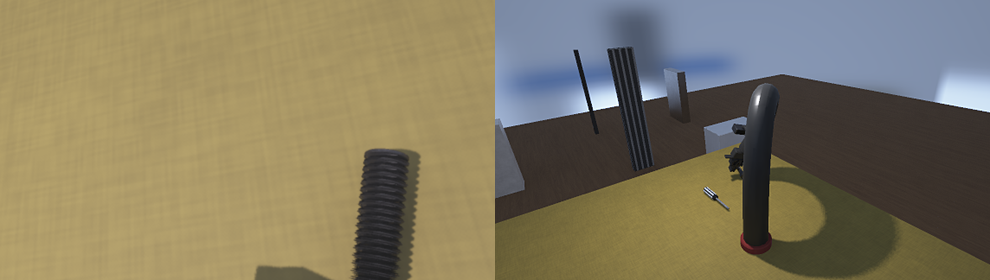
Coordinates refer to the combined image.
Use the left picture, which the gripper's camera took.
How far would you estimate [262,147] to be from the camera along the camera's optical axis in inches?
7.86

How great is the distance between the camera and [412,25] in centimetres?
20.0

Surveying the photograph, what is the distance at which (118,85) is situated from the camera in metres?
0.231

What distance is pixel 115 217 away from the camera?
0.207m

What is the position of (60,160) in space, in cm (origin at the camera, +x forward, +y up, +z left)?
(22.5, -1.1, 9.3)

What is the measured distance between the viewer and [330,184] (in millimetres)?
187

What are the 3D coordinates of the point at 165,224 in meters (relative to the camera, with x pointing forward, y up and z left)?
(0.199, -0.036, 0.036)

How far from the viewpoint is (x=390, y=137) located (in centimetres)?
18.7

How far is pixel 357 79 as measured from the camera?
19.9 centimetres

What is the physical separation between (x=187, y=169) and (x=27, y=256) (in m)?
0.087

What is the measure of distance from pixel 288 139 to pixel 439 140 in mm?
58

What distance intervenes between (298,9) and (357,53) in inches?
1.43

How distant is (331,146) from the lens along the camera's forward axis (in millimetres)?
192

